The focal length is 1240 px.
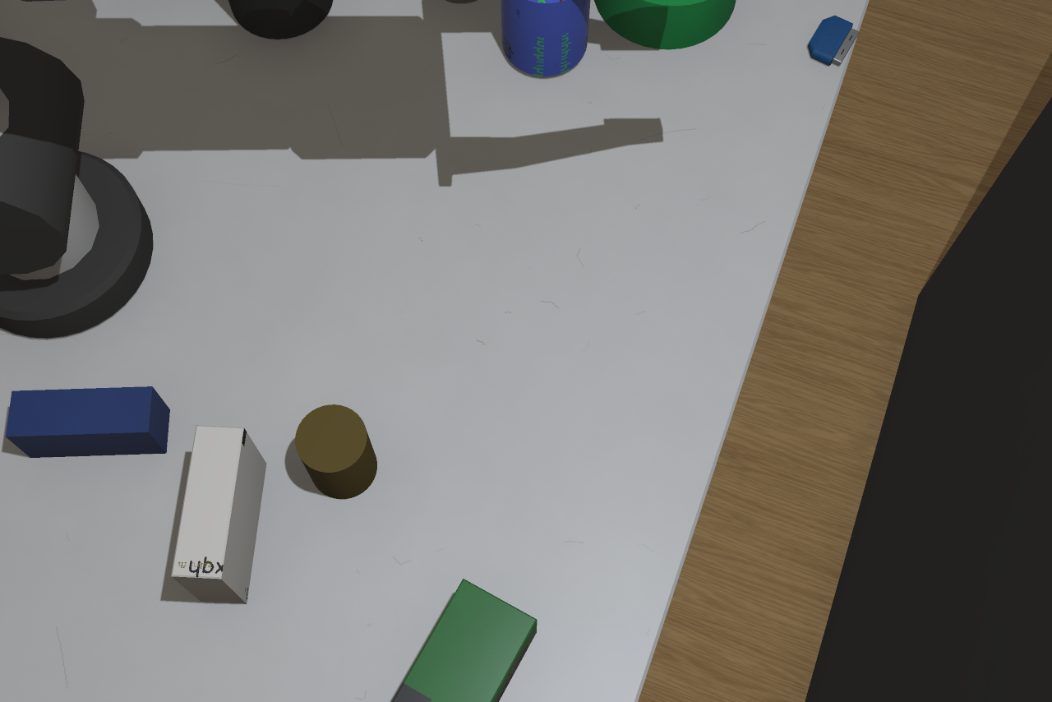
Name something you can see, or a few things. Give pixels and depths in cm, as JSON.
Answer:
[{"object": "box", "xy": [219, 515], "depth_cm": 67.8}, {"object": "block", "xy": [88, 422], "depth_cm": 72.9}]

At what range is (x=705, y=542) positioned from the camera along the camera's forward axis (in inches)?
54.00

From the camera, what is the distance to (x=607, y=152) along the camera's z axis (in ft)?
2.779

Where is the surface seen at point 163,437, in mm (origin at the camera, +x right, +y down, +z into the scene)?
(-221, 53, 757)

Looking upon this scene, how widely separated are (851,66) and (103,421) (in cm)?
118.9

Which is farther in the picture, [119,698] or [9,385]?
[9,385]

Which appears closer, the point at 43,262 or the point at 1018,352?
the point at 43,262

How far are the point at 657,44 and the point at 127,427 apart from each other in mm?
444

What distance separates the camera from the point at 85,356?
788mm

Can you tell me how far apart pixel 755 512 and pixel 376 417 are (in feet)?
2.358

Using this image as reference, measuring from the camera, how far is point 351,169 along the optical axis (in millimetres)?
842

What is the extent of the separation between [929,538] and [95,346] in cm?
64.9

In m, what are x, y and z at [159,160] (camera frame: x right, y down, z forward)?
(-0.250, -0.130, 0.845)

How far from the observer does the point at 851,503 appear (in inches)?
54.67

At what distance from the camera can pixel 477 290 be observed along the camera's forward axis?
806 millimetres

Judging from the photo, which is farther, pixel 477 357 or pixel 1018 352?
pixel 1018 352

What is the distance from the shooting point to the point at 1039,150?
1085 millimetres

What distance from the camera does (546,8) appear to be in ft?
2.615
